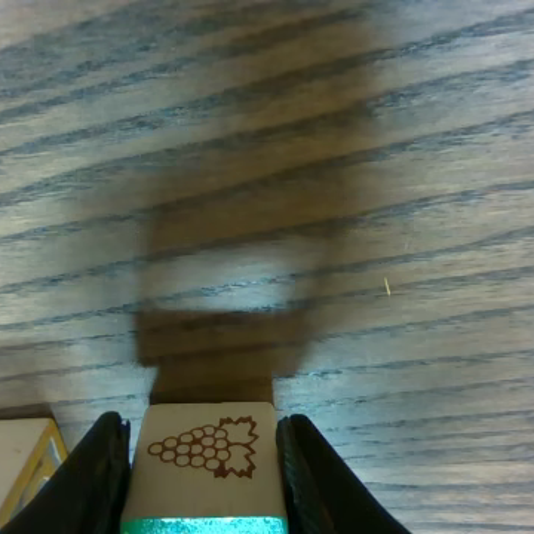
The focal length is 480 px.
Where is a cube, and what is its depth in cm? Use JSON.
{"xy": [205, 487], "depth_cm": 8.2}
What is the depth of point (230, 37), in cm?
7.9
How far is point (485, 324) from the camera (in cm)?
9.7
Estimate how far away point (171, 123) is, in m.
0.086
